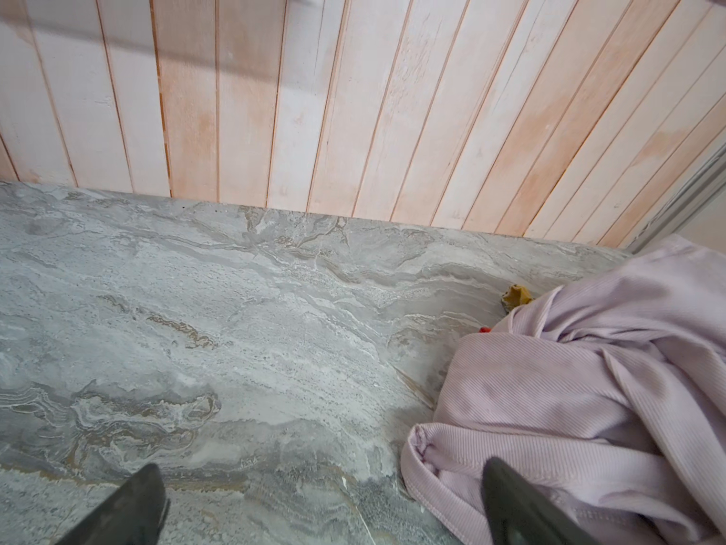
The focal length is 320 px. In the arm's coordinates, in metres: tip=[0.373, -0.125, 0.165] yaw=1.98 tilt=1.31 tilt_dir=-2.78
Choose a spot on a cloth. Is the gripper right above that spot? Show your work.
Cloth: at (622, 388)
Where the gripper would land: below the image
Error right in the image: about 0.192 m
Error up in the image: about 0.070 m
Image right, in the arm's axes = (cos(yaw), sin(yaw)) = (cos(1.98), sin(1.98)) = (-0.398, 0.917)
Image up, in the arm's axes = (-sin(yaw), cos(yaw)) = (-0.917, -0.398)
Move = error right * image right + error up * image up = 0.192 * (-0.398, 0.917) + 0.070 * (-0.917, -0.398) = (-0.141, 0.148) m
New position = tip + move = (0.373, -0.125) + (-0.141, 0.148) = (0.232, 0.023) m
Distance to move = sqrt((-0.141)^2 + 0.148^2) = 0.204 m
Lined up (within 0.02 m)? 0.204 >= 0.02, so no
